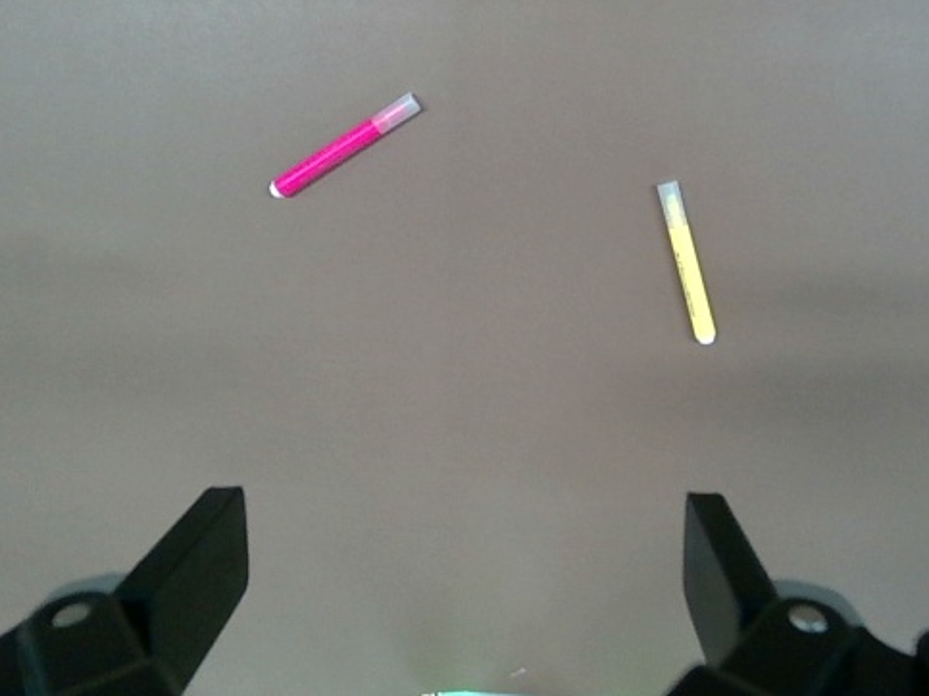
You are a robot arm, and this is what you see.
> which way to slide the magenta pink pen at (404, 108) so it lines up with the gripper, left or right in the photo?
A) right
B) left
A)
> left or right: which way should the yellow pen at (668, 191) move to be centred horizontally in the shot?
A) right
B) left
B)
> Assess: does a 30 cm forward motion of the gripper take the fingertips past the yellow pen at (668, 191)?
A) Yes
B) No
B)
> fingertips short of the magenta pink pen at (404, 108) after moving the gripper 30 cm forward?
A) Yes
B) No
A)
